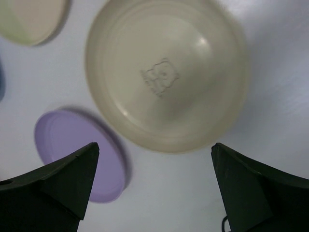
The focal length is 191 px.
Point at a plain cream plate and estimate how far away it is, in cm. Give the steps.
Location: (164, 73)
Edge pixels: (86, 76), (248, 76)
Span in pixels = 248 - 86 = 162 px
Real span ≈ 19.9 cm
Depth = focal length * real span / span in pixels = 191 * 19.9 / 162 = 23.5 cm
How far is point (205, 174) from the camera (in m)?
0.278
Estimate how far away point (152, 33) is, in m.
0.217
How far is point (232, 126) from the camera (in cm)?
23.2
